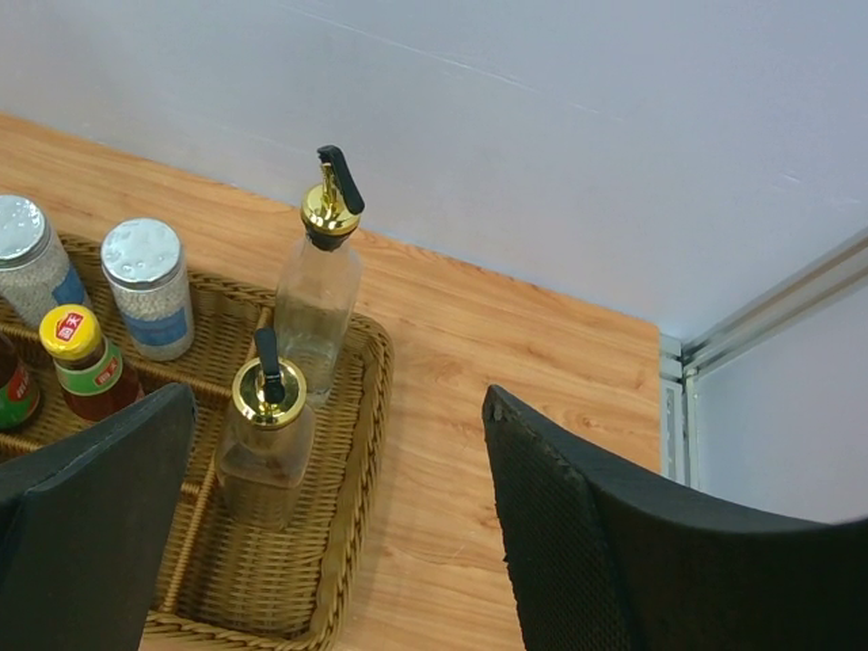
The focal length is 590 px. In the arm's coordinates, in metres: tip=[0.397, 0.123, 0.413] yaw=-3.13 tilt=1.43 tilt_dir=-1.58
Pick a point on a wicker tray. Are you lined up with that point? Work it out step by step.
Wicker tray: pixel (251, 583)
Where the gripper would land if lowered vertically: (260, 591)
Offset right in the picture ≈ -0.008 m
Offset up in the picture ≈ 0.006 m
Picture right, in the arm's axes = (cos(yaw), sin(yaw)) = (cos(-3.13), sin(-3.13)) = (-1.000, -0.012)
Picture up, in the arm's axes = (-sin(yaw), cos(yaw)) = (0.012, -1.000)
Move = offset right × picture right + offset up × picture up = -0.008 × (-1.000, -0.012) + 0.006 × (0.012, -1.000) = (0.008, -0.006) m
New position = tip + move = (0.397, 0.123) + (0.008, -0.006) = (0.405, 0.117) m
Length of the move = √(0.008² + (-0.006)²) = 0.010 m
Lined up (within 0.02 m)? 0.010 < 0.02, so yes
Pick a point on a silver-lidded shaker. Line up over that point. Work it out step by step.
Silver-lidded shaker: pixel (11, 243)
Where the gripper would land if lowered vertically: (260, 591)
Offset right in the picture ≈ -0.202 m
Offset up in the picture ≈ 0.201 m
Picture right, in the arm's axes = (cos(yaw), sin(yaw)) = (cos(-3.13), sin(-3.13)) = (-1.000, -0.012)
Picture up, in the arm's axes = (-sin(yaw), cos(yaw)) = (0.012, -1.000)
Move = offset right × picture right + offset up × picture up = -0.202 × (-1.000, -0.012) + 0.201 × (0.012, -1.000) = (0.204, -0.199) m
New position = tip + move = (0.397, 0.123) + (0.204, -0.199) = (0.601, -0.076) m
Length of the move = √(0.204² + (-0.199)²) = 0.285 m
Lined up before the move (within 0.02 m)? 0.285 ≥ 0.02, so no
